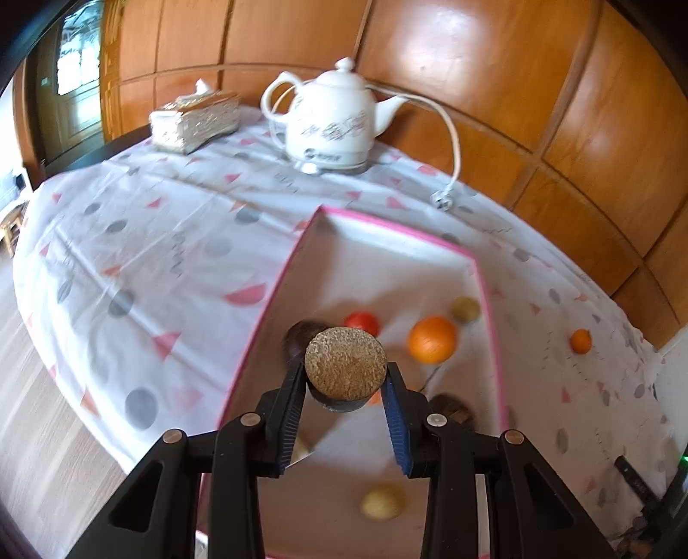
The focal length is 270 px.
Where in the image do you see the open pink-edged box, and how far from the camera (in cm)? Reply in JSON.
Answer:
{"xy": [401, 279], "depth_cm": 26.2}

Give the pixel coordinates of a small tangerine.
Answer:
(581, 341)

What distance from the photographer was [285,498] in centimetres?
12.5

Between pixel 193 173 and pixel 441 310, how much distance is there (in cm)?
40.0

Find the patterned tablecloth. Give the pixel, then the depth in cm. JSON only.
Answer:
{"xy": [142, 241], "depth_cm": 23.0}

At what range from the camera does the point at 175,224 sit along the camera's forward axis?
0.256 meters

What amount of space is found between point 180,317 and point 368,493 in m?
0.189

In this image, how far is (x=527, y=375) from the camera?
8.92 inches

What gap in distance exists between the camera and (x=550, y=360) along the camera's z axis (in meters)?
0.252

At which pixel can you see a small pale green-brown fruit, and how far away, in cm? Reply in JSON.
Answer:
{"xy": [465, 310], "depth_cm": 23.3}

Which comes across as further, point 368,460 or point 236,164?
point 236,164

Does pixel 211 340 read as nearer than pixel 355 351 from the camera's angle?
No

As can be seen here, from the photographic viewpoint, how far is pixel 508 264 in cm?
33.8

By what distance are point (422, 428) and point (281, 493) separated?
113mm

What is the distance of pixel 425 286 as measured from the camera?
0.263m

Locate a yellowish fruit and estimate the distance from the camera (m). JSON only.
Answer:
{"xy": [383, 501], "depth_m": 0.117}

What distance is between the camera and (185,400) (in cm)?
14.9

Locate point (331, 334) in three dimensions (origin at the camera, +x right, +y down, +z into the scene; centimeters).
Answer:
(-0.5, 1.6, 11.7)

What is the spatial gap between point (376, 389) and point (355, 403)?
0.011m

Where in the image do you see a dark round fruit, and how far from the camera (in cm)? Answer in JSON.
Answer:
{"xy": [297, 338], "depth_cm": 17.2}

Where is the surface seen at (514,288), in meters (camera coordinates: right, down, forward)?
(0.244, -0.015, 0.317)

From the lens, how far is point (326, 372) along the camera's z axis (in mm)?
104

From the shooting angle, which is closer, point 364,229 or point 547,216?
point 364,229
